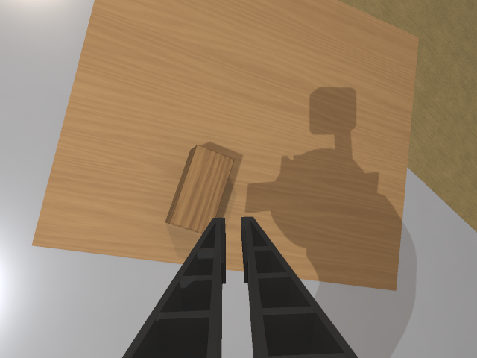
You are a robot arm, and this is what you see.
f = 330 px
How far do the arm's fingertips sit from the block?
Roughly 15.8 centimeters.
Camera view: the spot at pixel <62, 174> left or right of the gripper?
Left, no doubt.
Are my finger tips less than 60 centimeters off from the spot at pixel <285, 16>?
yes
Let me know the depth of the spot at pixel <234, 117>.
Maybe 32.9 centimeters.
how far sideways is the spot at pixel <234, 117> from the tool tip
0.5 centimeters to the right.
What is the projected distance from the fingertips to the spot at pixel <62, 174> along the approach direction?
Roughly 14.6 centimeters.
